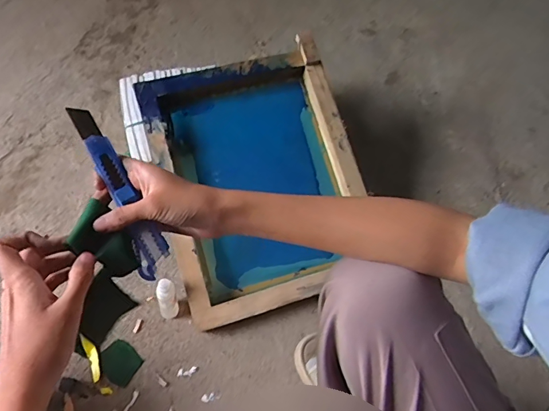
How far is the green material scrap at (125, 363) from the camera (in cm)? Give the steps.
Opposite edges: (130, 344), (104, 377)
Physical span across the view: about 7.1 cm
Apparent span = sqrt((130 - 104)^2 + (377 - 344)^2) = 42 px
Focal length: about 420 px
Depth = focal length * physical span / apparent span = 420 * 7.1 / 42 = 71.0 cm
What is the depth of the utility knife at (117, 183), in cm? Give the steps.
Opposite edges: (79, 109), (155, 278)
Physical span across the view: about 16.3 cm
Apparent span = sqrt((155 - 79)^2 + (278 - 109)^2) = 185 px
Depth = focal length * physical span / apparent span = 420 * 16.3 / 185 = 37.0 cm
